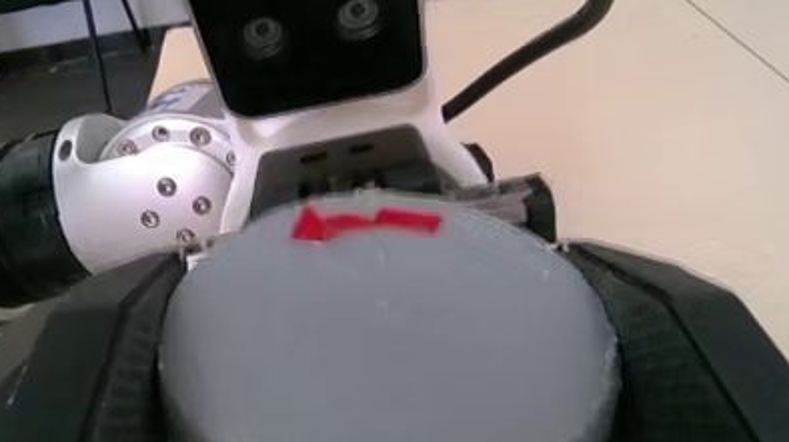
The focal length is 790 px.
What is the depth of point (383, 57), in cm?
15.0
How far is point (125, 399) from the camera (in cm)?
7.2
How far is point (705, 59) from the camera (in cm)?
49.1
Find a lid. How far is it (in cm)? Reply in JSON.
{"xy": [391, 365], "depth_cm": 7.6}
